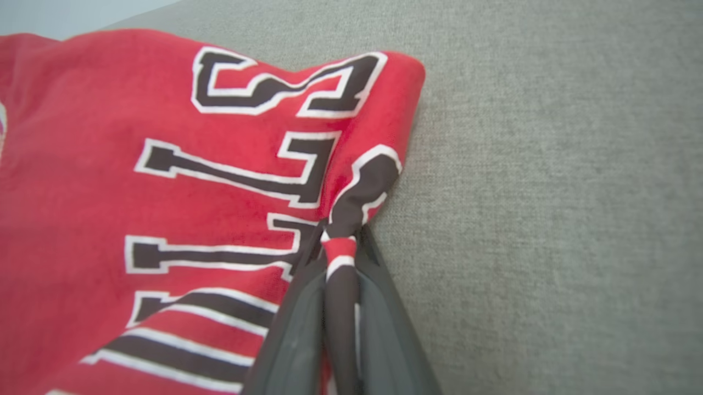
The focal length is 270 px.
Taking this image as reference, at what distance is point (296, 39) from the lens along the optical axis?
15.1 centimetres

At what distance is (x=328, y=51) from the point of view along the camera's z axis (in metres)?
0.140

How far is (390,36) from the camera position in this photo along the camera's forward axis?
0.134m

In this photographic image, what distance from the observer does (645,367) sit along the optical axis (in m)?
0.066

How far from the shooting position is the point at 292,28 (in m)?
0.155

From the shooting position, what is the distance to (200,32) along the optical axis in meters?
0.186

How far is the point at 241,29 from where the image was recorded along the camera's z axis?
17.1cm

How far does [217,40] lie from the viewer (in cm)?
17.1
